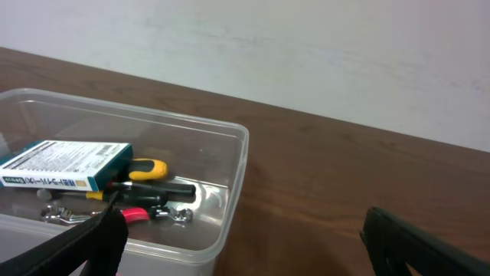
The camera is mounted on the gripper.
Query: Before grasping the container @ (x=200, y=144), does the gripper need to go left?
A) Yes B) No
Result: A) Yes
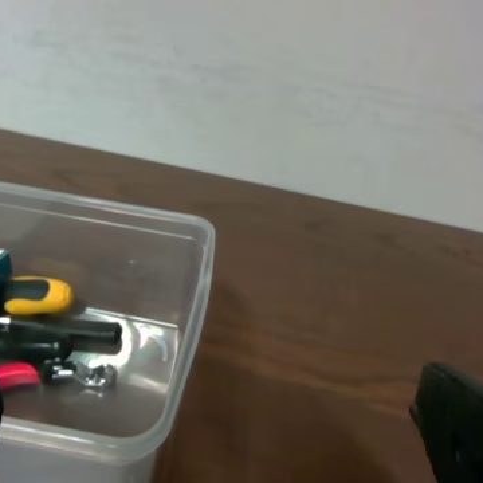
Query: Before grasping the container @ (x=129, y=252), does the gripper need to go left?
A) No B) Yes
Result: B) Yes
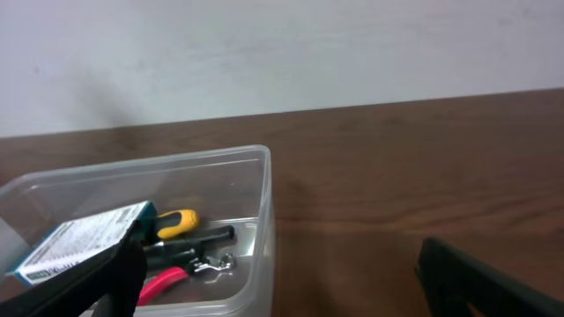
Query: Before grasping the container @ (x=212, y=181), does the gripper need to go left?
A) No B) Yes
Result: B) Yes
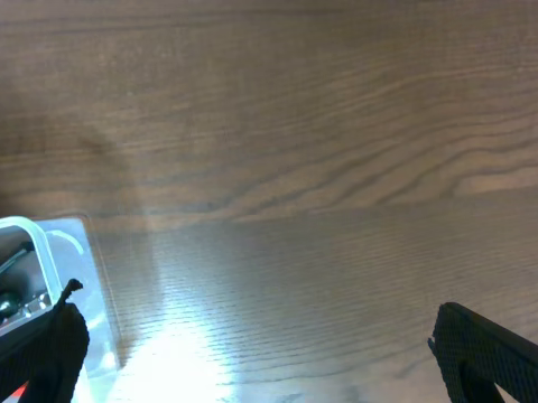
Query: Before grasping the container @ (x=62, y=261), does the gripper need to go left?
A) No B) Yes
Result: B) Yes
